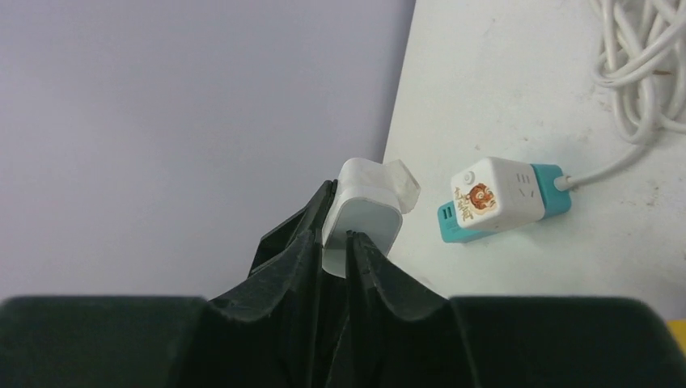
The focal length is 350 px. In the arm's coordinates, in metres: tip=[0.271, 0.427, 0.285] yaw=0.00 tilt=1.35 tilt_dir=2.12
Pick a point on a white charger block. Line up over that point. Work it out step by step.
White charger block: at (377, 190)
Where the gripper would land: (333, 236)
Gap right in the image ≈ 0.010 m
Gap up in the image ≈ 0.020 m
Image right, in the arm's axes = (cos(yaw), sin(yaw)) = (cos(0.00), sin(0.00)) = (1.000, 0.000)
Image up, in the arm's axes = (-sin(yaw), cos(yaw)) = (0.000, 1.000)
Move = gap right · image right + gap up · image up = 0.010 · (1.000, 0.000) + 0.020 · (0.000, 1.000) = (0.010, 0.020) m
Target = tip + move = (0.271, 0.427) + (0.010, 0.020) = (0.281, 0.447) m
Length of the move = √(0.010² + 0.020²) = 0.022 m
Lined up to begin with (within 0.02 m)? 0.022 ≥ 0.02, so no
